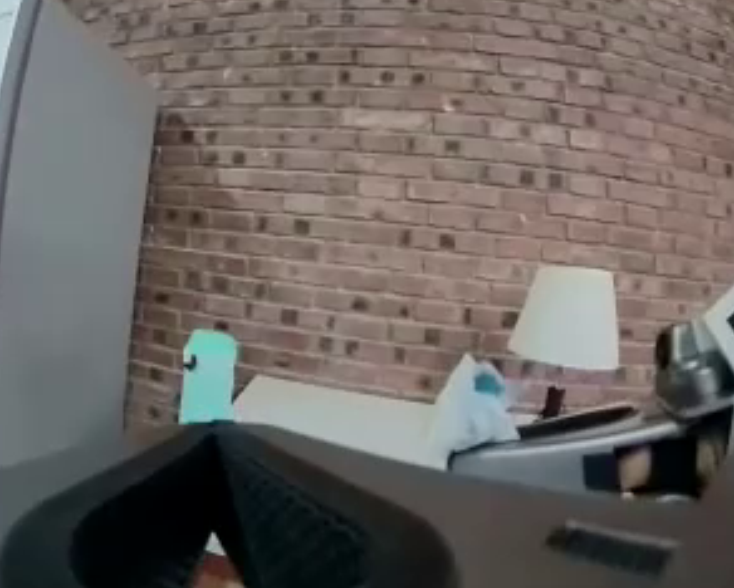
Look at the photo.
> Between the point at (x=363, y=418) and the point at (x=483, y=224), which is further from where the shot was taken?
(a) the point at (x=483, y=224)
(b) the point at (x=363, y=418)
a
